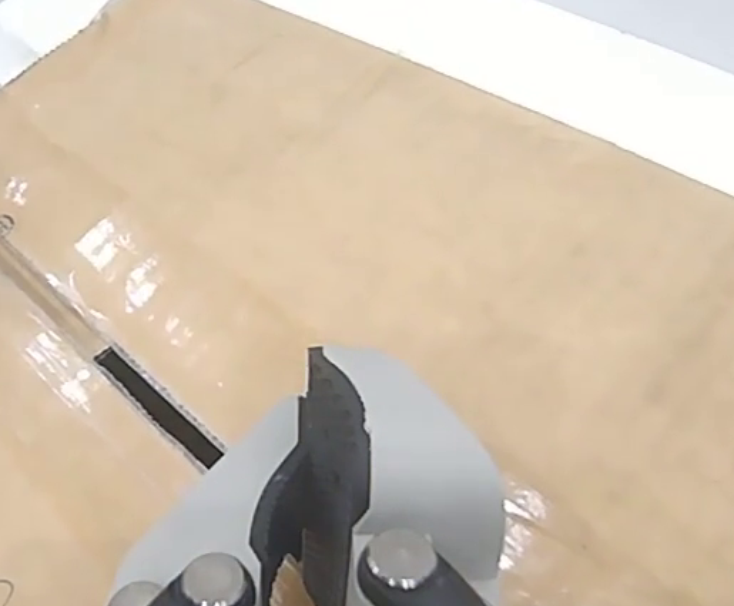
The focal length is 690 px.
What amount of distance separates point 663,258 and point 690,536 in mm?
62

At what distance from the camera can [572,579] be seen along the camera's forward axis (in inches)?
4.45

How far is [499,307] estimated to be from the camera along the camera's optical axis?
0.15m

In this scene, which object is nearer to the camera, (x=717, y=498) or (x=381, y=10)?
(x=717, y=498)

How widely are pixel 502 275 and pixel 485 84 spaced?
32.3cm

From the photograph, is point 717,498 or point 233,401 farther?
point 233,401

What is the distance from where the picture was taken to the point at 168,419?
147 millimetres

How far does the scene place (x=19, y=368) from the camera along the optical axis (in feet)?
0.52

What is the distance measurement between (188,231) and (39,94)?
0.10 meters

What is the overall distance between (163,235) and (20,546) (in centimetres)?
8.6

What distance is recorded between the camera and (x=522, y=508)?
0.12 metres

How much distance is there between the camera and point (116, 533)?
0.428ft

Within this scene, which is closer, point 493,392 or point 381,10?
point 493,392

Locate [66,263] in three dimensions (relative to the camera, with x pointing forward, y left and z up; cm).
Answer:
(18.0, 8.2, 1.0)

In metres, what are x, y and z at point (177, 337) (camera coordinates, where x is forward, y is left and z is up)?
(0.160, 0.046, -0.009)

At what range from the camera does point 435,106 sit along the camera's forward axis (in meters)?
0.20

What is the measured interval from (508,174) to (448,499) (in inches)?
3.97

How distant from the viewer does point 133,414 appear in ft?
0.49

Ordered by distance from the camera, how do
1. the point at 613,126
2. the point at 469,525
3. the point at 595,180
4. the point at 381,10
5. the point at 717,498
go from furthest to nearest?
the point at 381,10 > the point at 613,126 > the point at 595,180 > the point at 717,498 > the point at 469,525

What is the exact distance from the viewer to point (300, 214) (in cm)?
17.7

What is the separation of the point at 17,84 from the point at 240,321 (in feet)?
0.47

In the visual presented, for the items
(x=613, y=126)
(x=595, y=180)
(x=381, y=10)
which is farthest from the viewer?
(x=381, y=10)

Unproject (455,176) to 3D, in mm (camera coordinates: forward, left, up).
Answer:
(177, -20, 30)
